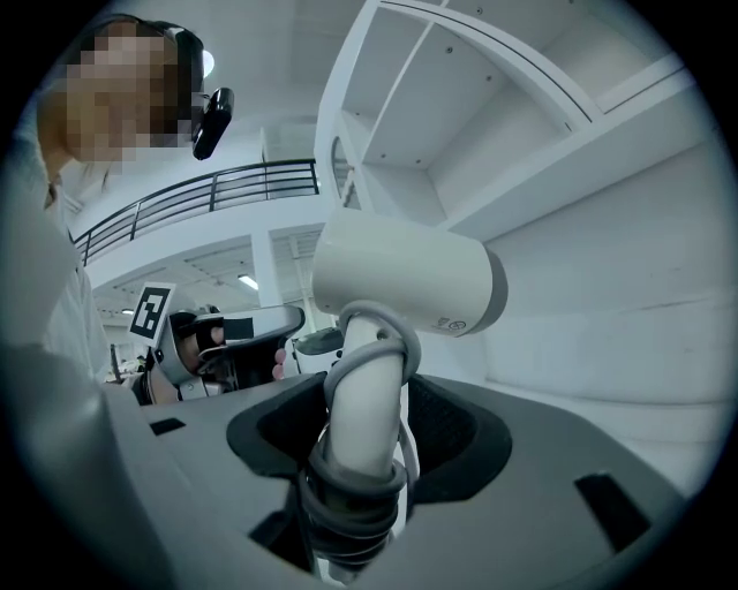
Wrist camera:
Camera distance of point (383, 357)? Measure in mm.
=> 81 mm.
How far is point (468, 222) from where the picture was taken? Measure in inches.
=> 9.2 in or so.
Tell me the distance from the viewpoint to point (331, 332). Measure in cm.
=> Estimated at 118.3 cm.
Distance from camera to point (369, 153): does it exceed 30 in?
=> nope
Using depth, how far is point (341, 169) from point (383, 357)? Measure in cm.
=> Somewhere around 70.1 cm.
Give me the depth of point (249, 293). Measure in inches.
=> The camera is 134.9 in from point (249, 293).
